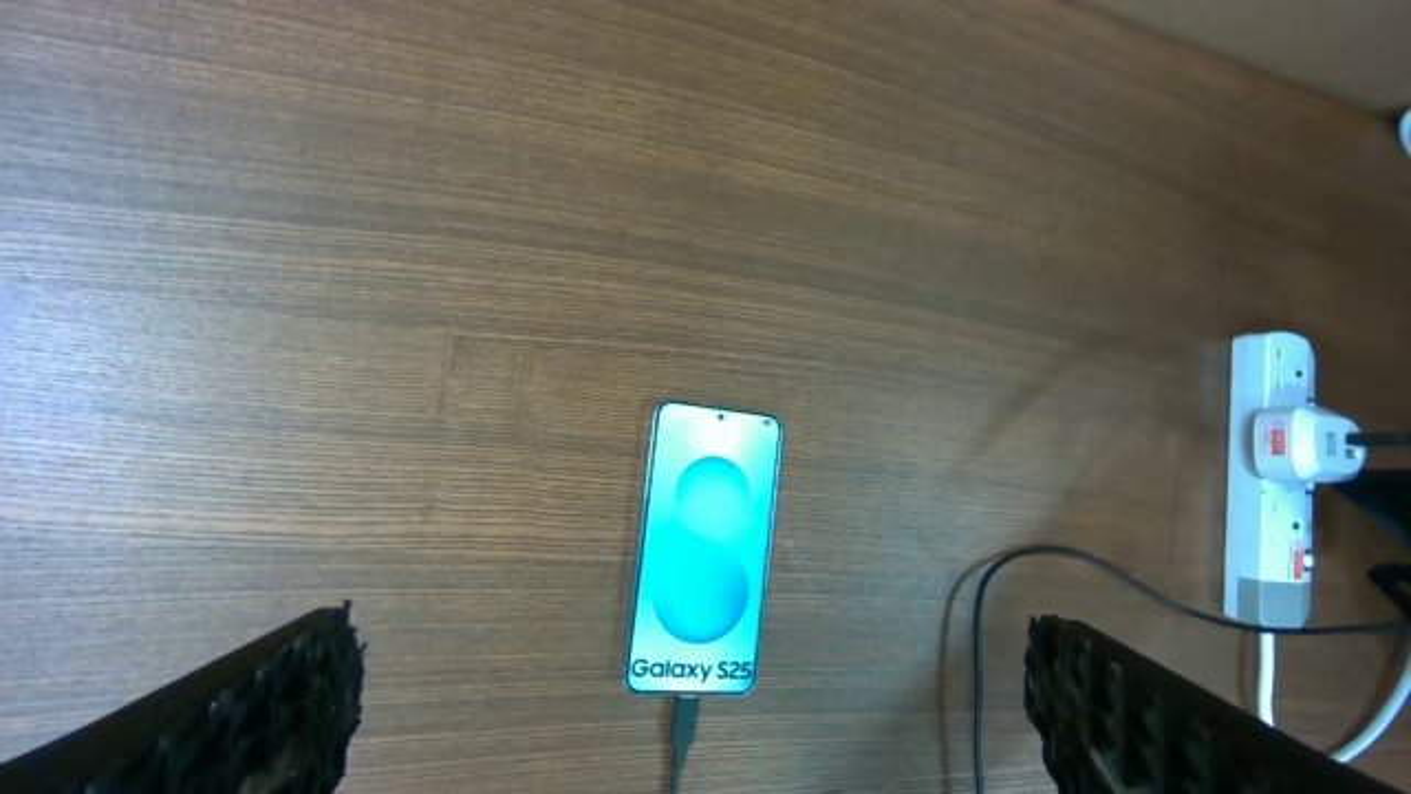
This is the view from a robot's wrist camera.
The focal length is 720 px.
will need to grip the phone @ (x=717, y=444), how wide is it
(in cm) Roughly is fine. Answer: Something like 7 cm.
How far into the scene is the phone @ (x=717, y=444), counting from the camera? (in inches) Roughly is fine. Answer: The depth is 15 in.
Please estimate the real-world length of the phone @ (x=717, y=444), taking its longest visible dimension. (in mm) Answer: I'd put the phone @ (x=717, y=444) at 143 mm.
